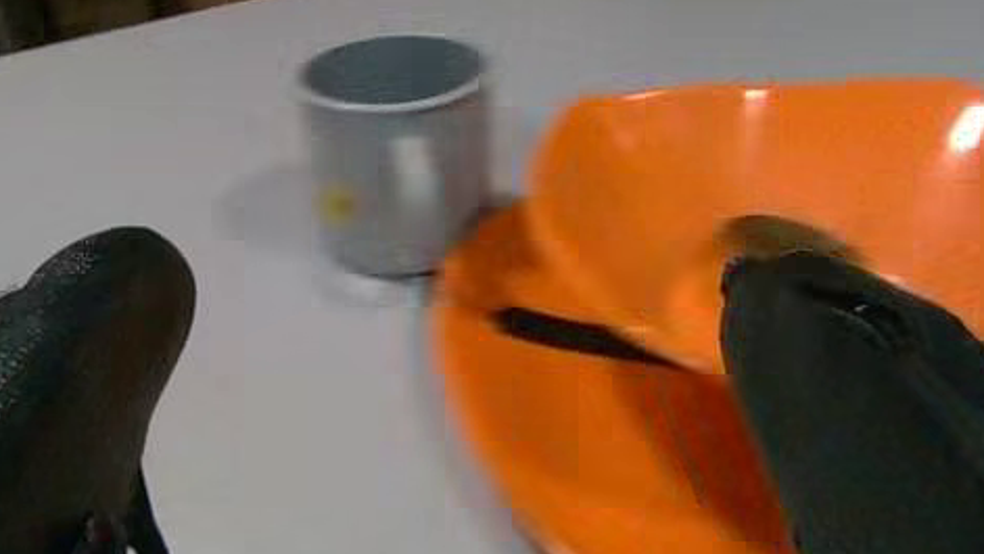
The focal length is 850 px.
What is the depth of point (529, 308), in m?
0.31
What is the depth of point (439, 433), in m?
0.27
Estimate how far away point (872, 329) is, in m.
0.07
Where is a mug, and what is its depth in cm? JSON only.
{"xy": [381, 218], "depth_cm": 32.2}
